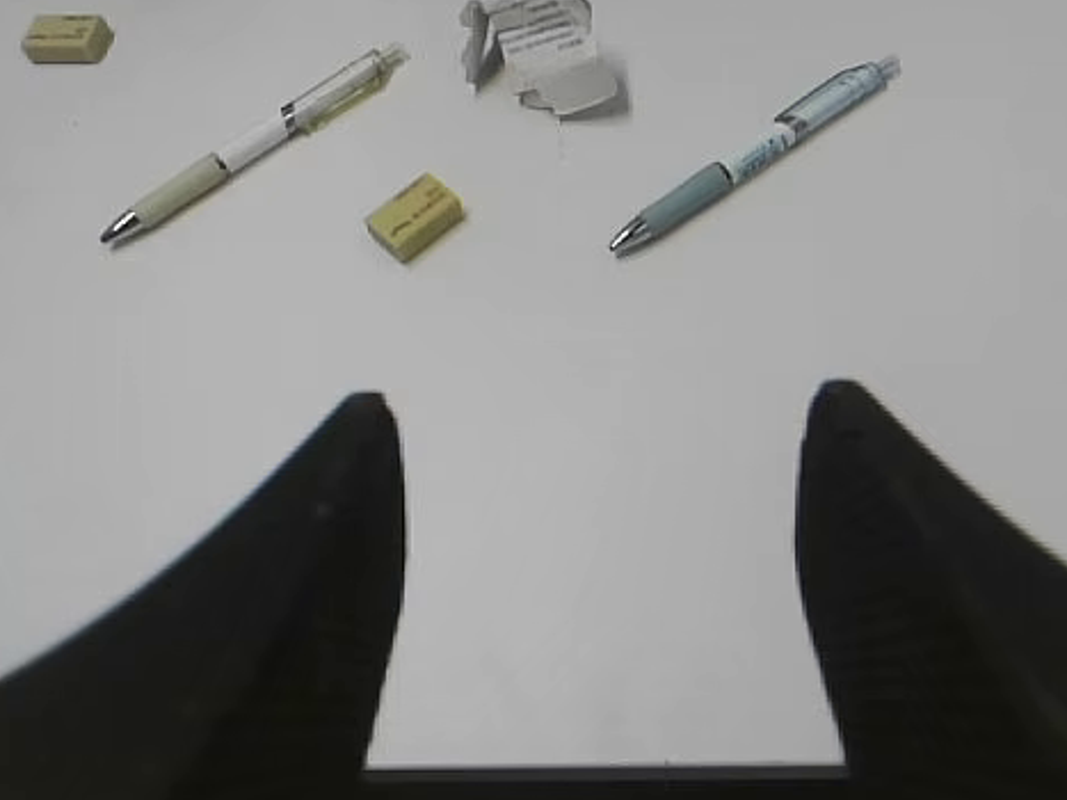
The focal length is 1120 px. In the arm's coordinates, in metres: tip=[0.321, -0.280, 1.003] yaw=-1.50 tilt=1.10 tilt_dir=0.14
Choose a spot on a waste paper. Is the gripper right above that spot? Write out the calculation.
Waste paper: at (538, 51)
Where the gripper would land: below the image
Offset right in the image ≈ -0.047 m
Offset up in the image ≈ 0.283 m
Image right, in the arm's axes = (cos(yaw), sin(yaw)) = (cos(-1.50), sin(-1.50)) = (0.071, -0.997)
Image up, in the arm's axes = (-sin(yaw), cos(yaw)) = (0.997, 0.071)
Move = offset right · image right + offset up · image up = -0.047 · (0.071, -0.997) + 0.283 · (0.997, 0.071) = (0.279, 0.067) m
Target = tip + move = (0.321, -0.280) + (0.279, 0.067) = (0.600, -0.213) m
Distance to move = √(0.279² + 0.067²) = 0.287 m
Lined up (within 0.02 m)? 0.287 ≥ 0.02, so no
